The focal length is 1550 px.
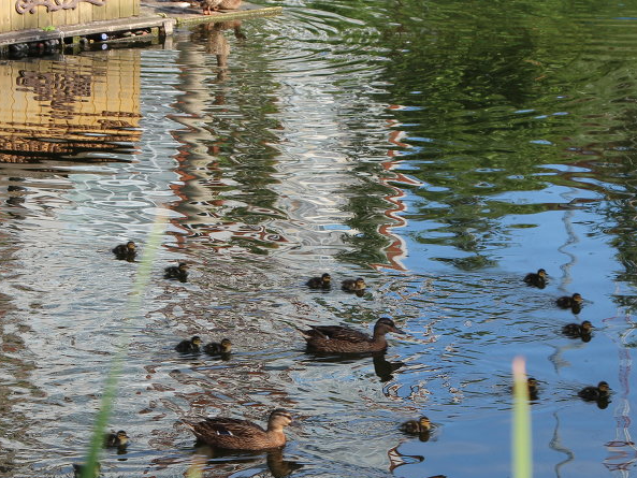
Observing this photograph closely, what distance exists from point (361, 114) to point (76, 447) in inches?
294

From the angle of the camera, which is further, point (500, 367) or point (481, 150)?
point (481, 150)

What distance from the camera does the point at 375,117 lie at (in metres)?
15.8

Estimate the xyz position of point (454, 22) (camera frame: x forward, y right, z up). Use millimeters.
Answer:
(19657, 1730, 2752)

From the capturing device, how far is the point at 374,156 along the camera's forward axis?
14.6 m

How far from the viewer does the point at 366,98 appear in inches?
647

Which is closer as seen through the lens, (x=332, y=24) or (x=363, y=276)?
(x=363, y=276)

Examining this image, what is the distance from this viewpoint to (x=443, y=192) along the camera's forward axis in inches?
537

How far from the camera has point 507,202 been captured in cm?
1347

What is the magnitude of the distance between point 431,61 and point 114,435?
973cm

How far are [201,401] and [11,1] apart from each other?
9.46 m

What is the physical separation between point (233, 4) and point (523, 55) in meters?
4.08

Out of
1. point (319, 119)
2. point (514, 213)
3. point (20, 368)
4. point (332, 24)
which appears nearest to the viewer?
point (20, 368)

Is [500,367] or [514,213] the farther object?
[514,213]

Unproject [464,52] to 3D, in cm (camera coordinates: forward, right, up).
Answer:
(1832, 173, 221)

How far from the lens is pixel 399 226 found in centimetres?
1279

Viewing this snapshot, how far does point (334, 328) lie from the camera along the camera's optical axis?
34.1 feet

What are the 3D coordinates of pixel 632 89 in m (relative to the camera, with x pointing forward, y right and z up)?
(16.73, 3.38, 1.61)

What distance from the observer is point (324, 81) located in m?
17.0

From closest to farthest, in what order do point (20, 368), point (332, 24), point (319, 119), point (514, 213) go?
point (20, 368) → point (514, 213) → point (319, 119) → point (332, 24)

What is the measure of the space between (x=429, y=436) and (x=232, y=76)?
8560mm

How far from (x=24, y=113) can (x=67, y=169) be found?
191cm

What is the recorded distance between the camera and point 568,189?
13792 mm
